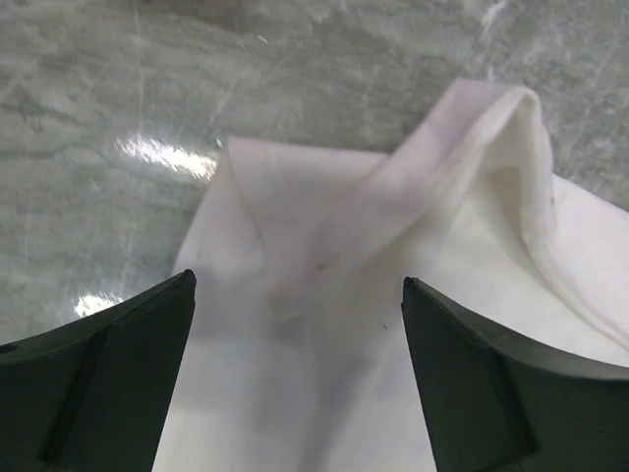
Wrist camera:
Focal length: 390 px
1. Looking at this photo, is the spot at 245,194 or the spot at 179,306 farther from where the picture was taken? Answer in a sentence.
Out of the spot at 245,194 and the spot at 179,306, the one further from the camera is the spot at 245,194.
2. what is distance of the spot at 428,18 to the camera
Answer in a sentence.
From the look of it, the spot at 428,18 is 19.0 centimeters from the camera.
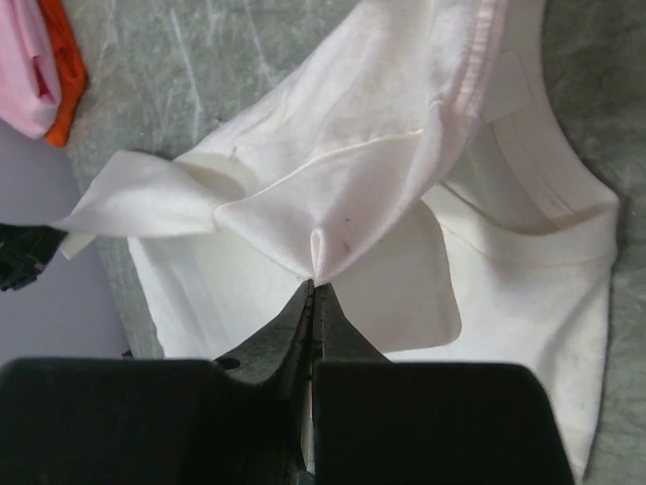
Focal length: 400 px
3. Looking at this photo, is the spot at 60,134 or the spot at 299,103 farther from where the picture was taken? Answer in a sentence.
Out of the spot at 60,134 and the spot at 299,103, the one further from the camera is the spot at 60,134.
4. what is distance of the spot at 19,347 to the camera
Answer in a sentence.
From the look of it, the spot at 19,347 is 73.0 centimeters from the camera.
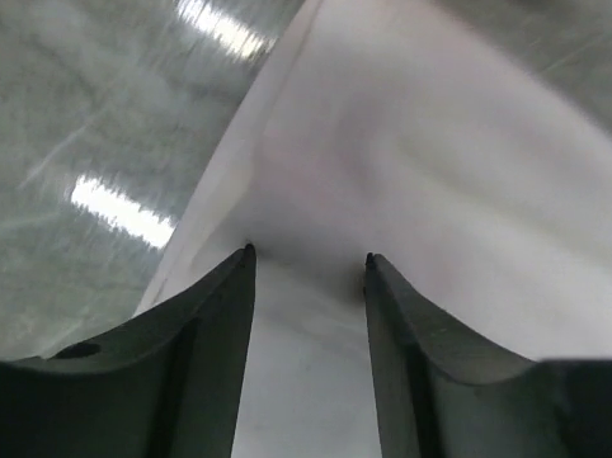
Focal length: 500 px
5. what is distance of the spot at 606,213 to the camera
Answer in a sentence.
From the look of it, the spot at 606,213 is 18.5 centimeters from the camera.
